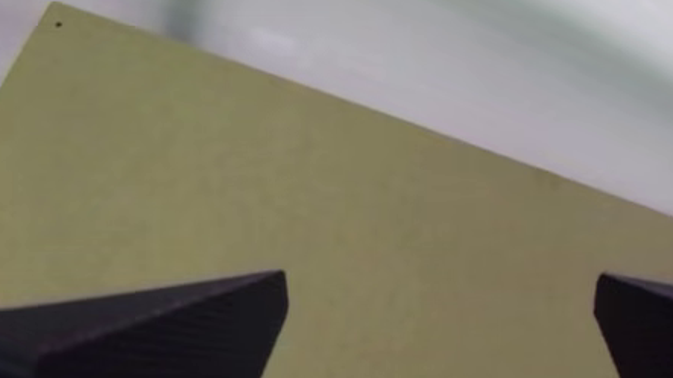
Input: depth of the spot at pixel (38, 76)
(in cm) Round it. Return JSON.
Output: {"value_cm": 44}
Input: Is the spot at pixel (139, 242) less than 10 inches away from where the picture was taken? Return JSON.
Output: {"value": false}
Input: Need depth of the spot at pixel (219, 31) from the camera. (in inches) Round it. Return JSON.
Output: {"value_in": 24}
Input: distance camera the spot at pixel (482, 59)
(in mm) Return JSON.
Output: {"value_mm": 590}
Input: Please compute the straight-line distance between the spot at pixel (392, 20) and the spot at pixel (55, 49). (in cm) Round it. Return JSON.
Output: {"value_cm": 37}
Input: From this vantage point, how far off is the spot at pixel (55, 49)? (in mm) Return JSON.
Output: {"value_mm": 456}
